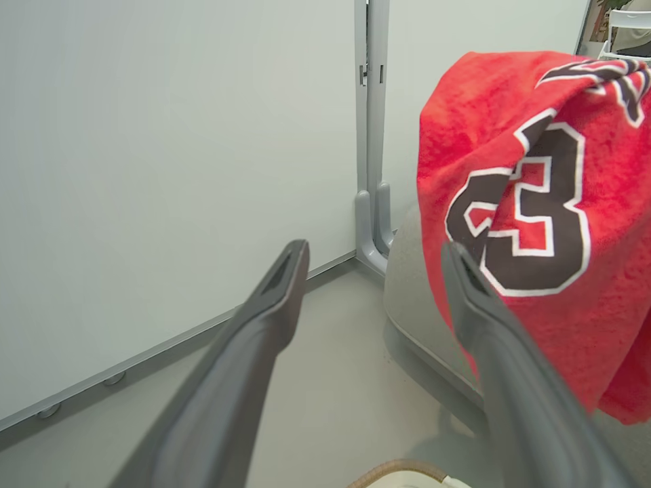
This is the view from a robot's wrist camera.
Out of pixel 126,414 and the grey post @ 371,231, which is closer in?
Pixel 126,414.

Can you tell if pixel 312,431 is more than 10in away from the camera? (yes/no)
Yes.

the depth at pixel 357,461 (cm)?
~51.6cm.

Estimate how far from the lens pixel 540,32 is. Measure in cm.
~92.7cm.

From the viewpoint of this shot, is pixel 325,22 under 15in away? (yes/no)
No.

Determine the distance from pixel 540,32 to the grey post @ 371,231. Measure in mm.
~816mm.

